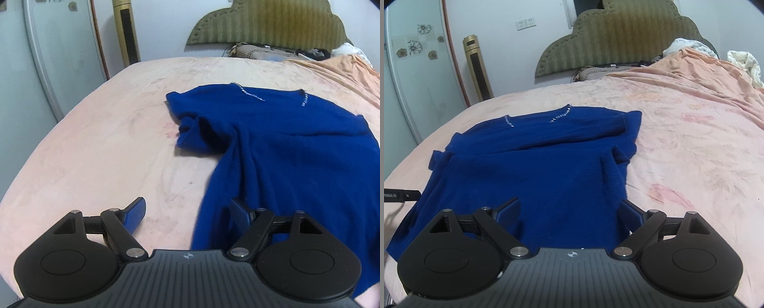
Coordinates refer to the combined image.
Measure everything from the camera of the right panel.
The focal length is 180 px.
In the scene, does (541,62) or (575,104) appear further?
(541,62)

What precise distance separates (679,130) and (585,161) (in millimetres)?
194

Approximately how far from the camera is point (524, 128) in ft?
1.269

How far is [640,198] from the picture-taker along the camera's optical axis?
0.187 metres

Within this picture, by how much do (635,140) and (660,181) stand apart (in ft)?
0.326

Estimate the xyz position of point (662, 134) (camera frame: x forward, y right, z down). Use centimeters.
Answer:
(28.1, 15.7, -4.2)

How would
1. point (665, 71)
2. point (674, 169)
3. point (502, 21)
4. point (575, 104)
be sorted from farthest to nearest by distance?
point (502, 21) > point (665, 71) > point (575, 104) > point (674, 169)

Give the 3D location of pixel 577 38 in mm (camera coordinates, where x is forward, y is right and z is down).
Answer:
(1264, 44, -1041)

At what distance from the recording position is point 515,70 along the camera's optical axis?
1403 mm

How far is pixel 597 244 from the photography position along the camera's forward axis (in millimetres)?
146

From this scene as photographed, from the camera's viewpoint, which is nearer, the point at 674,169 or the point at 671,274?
the point at 671,274

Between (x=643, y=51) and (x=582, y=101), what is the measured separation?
1.348m

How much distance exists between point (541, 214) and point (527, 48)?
5.143 feet

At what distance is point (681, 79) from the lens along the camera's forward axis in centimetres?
50.8

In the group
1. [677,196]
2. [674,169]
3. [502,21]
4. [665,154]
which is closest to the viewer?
[677,196]

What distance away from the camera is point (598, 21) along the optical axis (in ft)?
3.880

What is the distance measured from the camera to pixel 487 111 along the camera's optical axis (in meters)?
0.643

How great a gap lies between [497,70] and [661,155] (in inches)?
63.94

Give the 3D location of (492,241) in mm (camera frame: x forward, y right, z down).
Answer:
(63, -34, 35)

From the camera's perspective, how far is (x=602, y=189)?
0.652 feet

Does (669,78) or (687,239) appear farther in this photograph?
(669,78)

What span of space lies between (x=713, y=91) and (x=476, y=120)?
32.01 inches

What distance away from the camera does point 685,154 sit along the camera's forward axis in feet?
0.742
